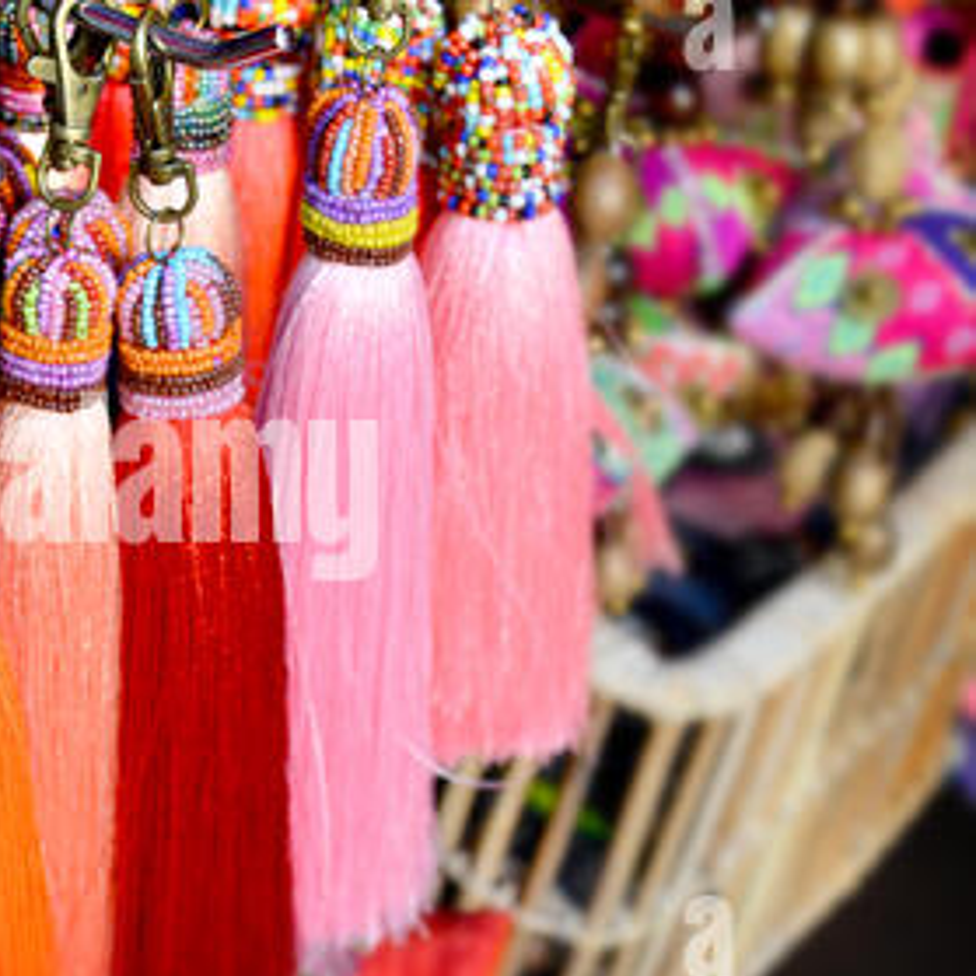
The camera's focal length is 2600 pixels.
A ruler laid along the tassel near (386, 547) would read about 17.7 cm.
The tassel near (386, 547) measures 3.0 cm across.
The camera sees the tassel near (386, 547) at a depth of 53.7 cm.
